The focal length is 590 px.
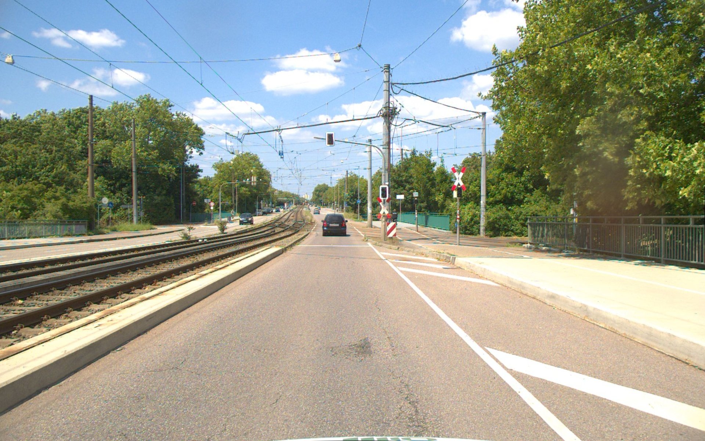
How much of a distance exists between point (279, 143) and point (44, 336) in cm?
3764

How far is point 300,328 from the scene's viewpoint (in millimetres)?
8276

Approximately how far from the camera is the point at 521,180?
137ft

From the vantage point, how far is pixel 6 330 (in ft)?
23.2

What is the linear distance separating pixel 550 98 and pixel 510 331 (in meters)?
11.5

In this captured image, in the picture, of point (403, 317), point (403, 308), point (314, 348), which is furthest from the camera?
point (403, 308)

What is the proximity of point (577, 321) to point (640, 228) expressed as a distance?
932cm

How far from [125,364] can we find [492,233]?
37348mm

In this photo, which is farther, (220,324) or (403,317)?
(403,317)

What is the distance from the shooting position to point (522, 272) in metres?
14.2

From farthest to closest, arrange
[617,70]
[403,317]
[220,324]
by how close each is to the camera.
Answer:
[617,70], [403,317], [220,324]

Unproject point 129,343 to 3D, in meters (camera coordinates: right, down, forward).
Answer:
(-2.76, 1.45, 7.16)

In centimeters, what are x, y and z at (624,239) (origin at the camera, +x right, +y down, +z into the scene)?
(801, 65, 1783)

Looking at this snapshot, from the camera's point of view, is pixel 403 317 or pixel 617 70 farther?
pixel 617 70

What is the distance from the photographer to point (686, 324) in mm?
7354

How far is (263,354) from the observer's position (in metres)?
6.64

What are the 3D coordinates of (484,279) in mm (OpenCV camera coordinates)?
(3229, 1530, 15187)

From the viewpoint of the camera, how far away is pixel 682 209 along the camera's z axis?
15.7 m

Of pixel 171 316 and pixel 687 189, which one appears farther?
pixel 687 189

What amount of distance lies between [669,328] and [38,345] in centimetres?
712

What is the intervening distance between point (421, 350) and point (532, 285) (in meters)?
5.93

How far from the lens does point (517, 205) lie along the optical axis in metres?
41.7

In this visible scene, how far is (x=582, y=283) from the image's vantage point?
1169 cm
